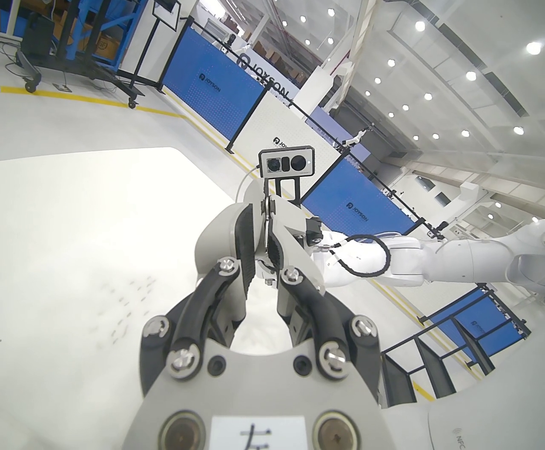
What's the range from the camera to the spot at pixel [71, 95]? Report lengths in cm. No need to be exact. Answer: 167
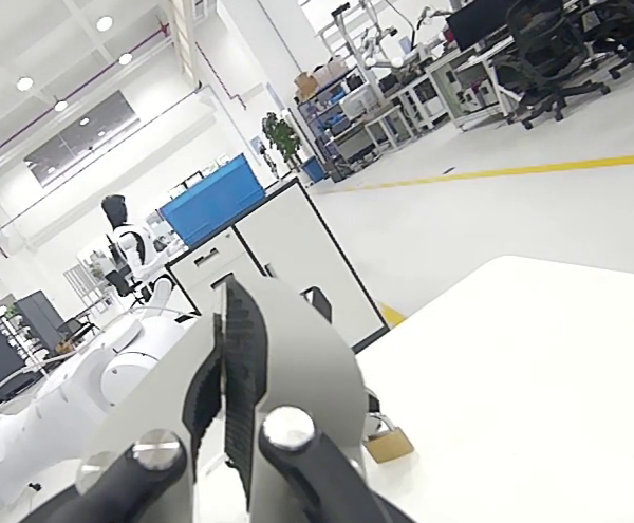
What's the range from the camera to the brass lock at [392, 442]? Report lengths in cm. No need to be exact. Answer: 56
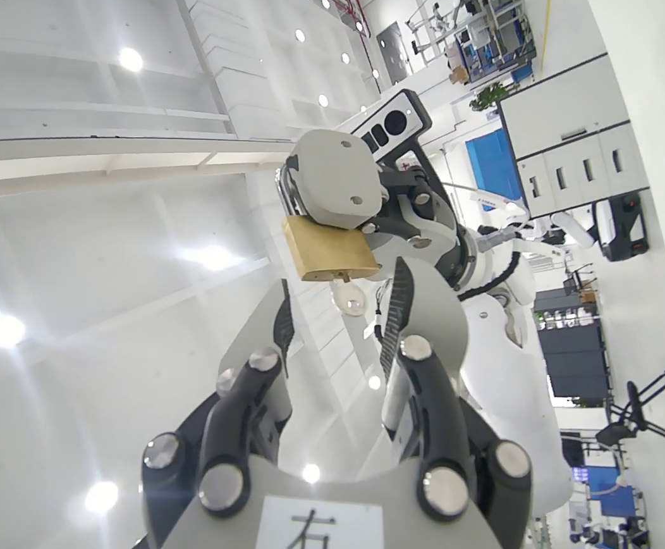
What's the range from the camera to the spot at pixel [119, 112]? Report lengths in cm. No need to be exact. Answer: 389
